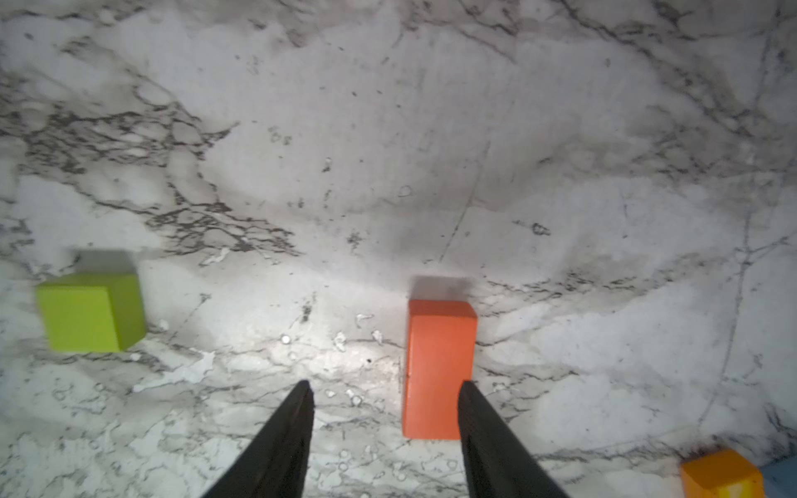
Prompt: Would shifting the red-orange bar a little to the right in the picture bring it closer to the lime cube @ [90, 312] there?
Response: no

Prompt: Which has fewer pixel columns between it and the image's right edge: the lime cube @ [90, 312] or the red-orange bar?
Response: the red-orange bar

